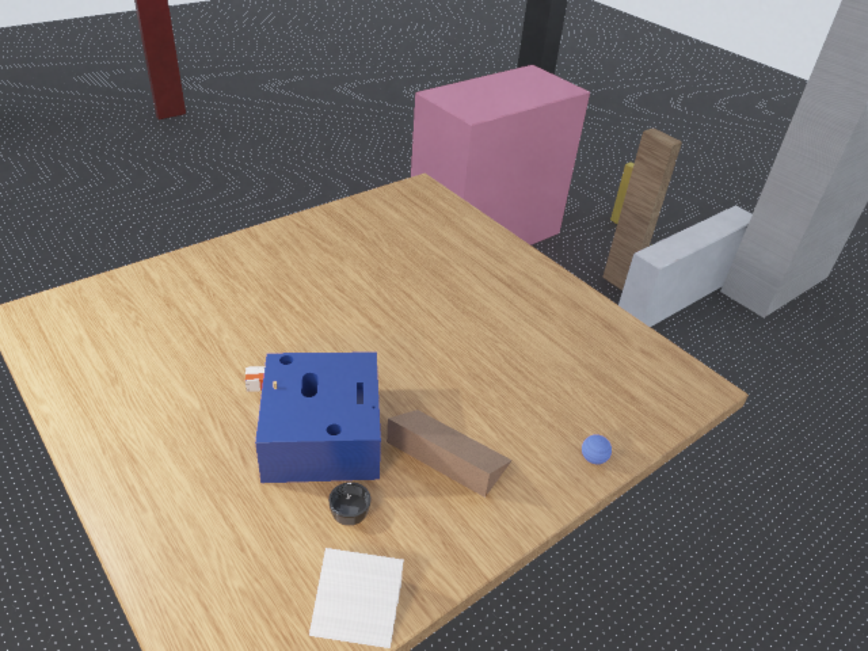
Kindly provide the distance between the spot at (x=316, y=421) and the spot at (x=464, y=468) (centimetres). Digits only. 19.7
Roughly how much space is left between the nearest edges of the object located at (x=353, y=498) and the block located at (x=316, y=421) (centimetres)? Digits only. 1.9
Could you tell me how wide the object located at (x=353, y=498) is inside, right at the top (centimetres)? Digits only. 4.6
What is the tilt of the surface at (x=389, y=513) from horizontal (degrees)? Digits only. 0
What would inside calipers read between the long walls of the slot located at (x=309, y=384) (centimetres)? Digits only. 2.1
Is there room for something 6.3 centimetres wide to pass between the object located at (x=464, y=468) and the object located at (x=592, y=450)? yes
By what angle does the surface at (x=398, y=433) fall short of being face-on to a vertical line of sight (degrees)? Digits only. 89
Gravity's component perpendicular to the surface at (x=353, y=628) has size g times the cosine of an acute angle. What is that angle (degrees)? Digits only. 29
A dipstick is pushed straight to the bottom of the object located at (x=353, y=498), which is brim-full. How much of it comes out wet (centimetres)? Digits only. 1.8
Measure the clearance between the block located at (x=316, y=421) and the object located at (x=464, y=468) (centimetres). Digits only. 1.2
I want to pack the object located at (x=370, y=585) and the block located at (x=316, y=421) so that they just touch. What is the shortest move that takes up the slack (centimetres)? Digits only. 12.5
